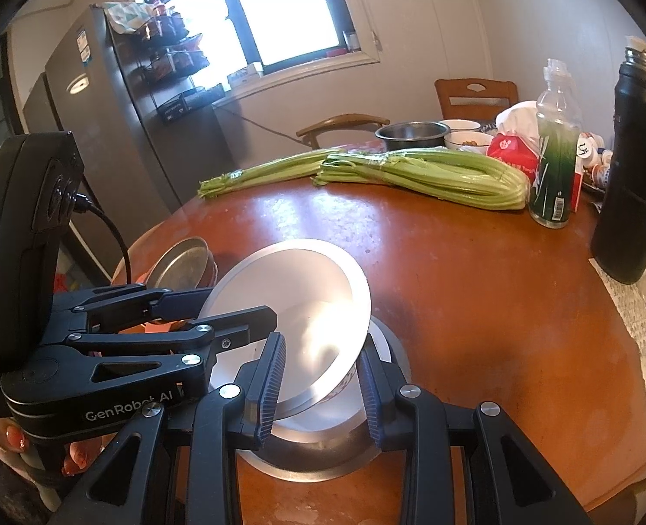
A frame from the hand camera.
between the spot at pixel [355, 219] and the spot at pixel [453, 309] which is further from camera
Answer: the spot at pixel [355, 219]
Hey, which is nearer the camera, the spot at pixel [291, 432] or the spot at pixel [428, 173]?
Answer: the spot at pixel [291, 432]
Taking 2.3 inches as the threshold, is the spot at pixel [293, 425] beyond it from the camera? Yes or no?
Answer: yes
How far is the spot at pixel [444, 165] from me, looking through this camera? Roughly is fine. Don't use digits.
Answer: fourteen inches
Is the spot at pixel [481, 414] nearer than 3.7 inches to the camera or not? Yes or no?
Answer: yes
